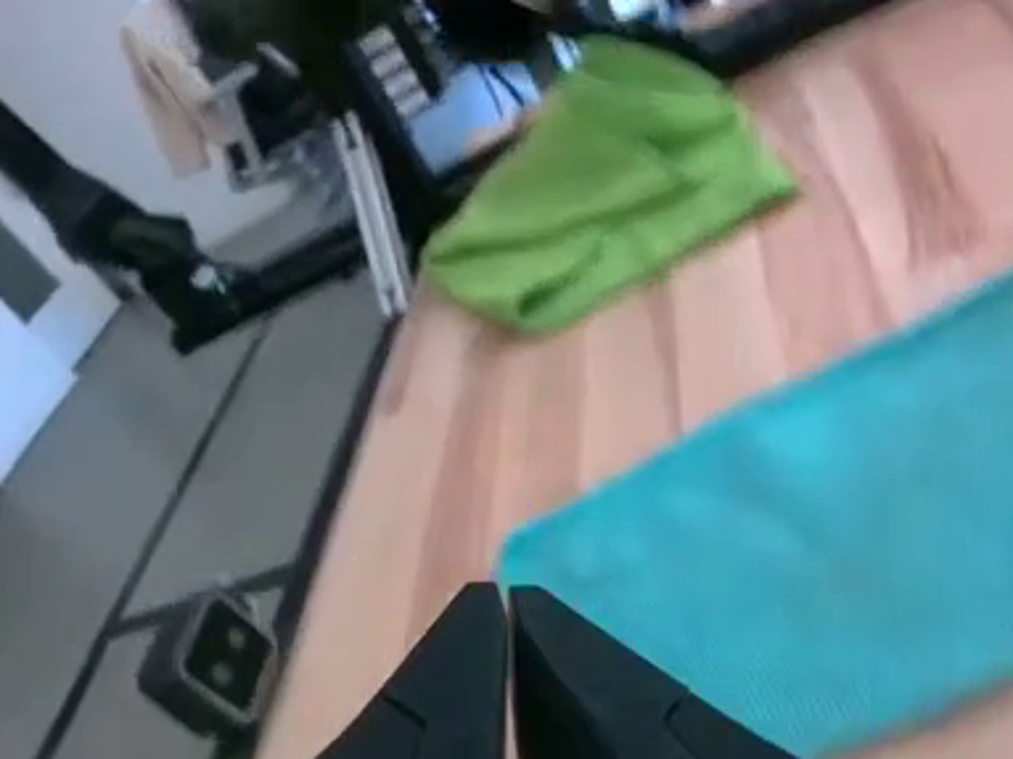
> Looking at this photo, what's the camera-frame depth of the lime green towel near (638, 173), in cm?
50.3 cm
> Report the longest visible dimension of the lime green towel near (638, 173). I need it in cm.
20.9 cm
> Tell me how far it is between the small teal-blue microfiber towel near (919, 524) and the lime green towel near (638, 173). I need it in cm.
30.7 cm
